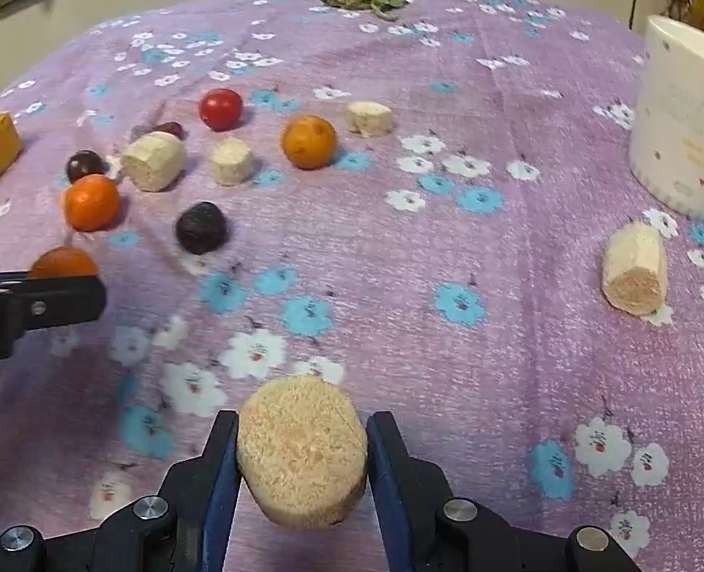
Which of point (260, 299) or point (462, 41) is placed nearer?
point (260, 299)

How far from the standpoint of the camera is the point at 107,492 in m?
0.133

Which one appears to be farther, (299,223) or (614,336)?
(299,223)

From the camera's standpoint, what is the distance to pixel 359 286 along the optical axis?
0.196 m

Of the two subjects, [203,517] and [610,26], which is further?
[610,26]

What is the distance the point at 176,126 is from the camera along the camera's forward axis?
0.281 m

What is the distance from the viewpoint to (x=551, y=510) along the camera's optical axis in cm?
12.7

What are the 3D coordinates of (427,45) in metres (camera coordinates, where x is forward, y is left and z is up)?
(0.393, -0.079, 0.235)

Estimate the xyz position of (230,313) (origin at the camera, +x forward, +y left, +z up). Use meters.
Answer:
(0.187, 0.052, -0.011)

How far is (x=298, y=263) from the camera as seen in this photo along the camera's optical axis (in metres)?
0.205

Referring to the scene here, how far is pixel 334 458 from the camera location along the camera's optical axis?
9.9cm

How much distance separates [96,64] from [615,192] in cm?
56.8

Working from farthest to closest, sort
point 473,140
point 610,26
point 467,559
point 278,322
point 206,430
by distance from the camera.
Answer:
point 610,26, point 473,140, point 278,322, point 206,430, point 467,559

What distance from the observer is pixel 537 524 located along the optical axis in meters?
0.124

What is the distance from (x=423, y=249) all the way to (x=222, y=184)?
122mm

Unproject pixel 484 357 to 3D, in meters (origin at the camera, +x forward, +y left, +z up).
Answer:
(0.169, -0.052, -0.027)

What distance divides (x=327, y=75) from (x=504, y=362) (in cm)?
27.9

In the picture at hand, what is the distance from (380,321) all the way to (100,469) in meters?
0.126

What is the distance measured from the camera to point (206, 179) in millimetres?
253

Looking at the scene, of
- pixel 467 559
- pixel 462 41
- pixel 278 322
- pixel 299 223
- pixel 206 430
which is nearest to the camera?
pixel 467 559

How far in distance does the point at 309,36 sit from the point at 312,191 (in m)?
0.282

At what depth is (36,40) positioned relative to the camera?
119.0cm

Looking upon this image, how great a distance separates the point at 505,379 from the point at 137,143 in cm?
23.3
